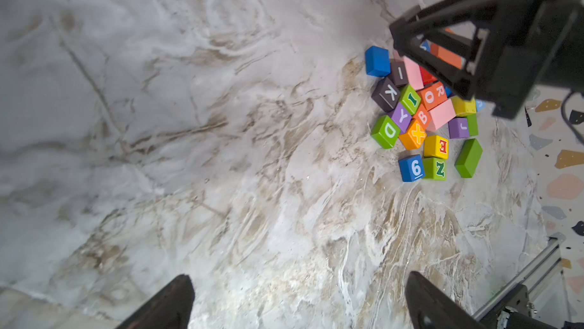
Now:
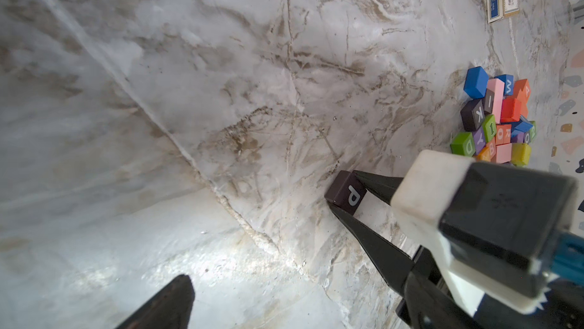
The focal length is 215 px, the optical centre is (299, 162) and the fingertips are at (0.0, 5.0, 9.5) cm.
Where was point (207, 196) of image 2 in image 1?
[78, 321]
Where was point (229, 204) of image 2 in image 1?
[108, 317]
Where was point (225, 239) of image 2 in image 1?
out of view
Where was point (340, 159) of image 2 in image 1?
[230, 214]
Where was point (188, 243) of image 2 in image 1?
out of view
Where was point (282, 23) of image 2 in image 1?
[105, 125]
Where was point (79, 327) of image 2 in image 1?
out of view
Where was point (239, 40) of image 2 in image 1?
[58, 165]
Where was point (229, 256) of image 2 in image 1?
out of view
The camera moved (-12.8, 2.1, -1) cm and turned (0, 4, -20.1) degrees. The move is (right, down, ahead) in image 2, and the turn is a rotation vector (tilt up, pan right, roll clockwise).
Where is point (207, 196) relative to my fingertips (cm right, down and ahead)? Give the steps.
In image 1: (78, 321)
Lens distortion: small
Without the rotation = (78, 321) rotated by (0, -4, 20.1) degrees = (-2, 239)
Disparity in x = -2 - 207 = -209 px
Pixels from centre = -2 - 299 = -301 px
Depth = (focal length × move right - pixels from centre × move ahead) / disparity = (215 × (-12.8) - (-301) × (-1)) / (-209) = (-2752 - 301) / (-209) = -3053 / (-209) = 14.6 cm
Right of the camera ≈ -6.3 cm
Down from the camera ≈ 2.1 cm
Offset = (right, down, depth) - fingertips = (-6.3, 2.1, 14.6) - (0.0, 5.0, 9.5) = (-6.3, -2.9, 5.1) cm
Between the fingers? no
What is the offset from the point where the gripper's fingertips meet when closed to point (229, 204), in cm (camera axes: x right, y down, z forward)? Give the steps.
In image 1: (108, 317)
Lens distortion: small
Without the rotation = (108, 317) rotated by (0, -4, 20.1) degrees = (33, 245)
Disparity in x = 33 - 229 = -196 px
Pixels from centre = 33 - 299 = -266 px
Depth = (focal length × move right - pixels from centre × move ahead) / disparity = (215 × (-12.8) - (-266) × (-1)) / (-196) = (-2752 - 266) / (-196) = -3018 / (-196) = 15.4 cm
Right of the camera ≈ -5.0 cm
Down from the camera ≈ 2.8 cm
Offset = (right, down, depth) - fingertips = (-5.0, 2.8, 15.4) - (0.0, 5.0, 9.5) = (-5.0, -2.2, 5.9) cm
Between the fingers? no
